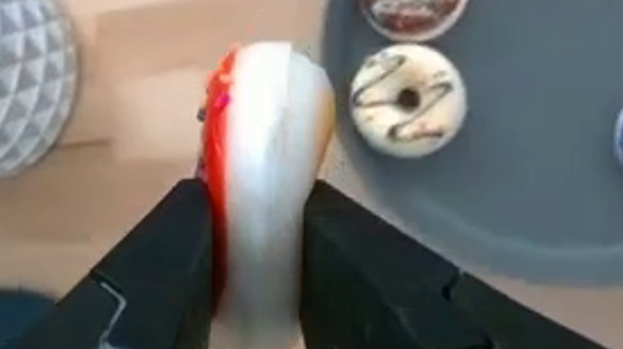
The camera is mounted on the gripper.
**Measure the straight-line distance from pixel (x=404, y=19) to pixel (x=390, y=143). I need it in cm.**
5.6cm

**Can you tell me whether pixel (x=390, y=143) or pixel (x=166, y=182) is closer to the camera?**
Pixel (x=390, y=143)

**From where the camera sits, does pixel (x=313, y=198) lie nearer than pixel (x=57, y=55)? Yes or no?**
Yes

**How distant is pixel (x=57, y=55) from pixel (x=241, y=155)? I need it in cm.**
32.3cm

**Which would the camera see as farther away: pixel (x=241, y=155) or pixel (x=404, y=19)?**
Pixel (x=404, y=19)

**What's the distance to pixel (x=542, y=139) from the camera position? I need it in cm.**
32.5cm

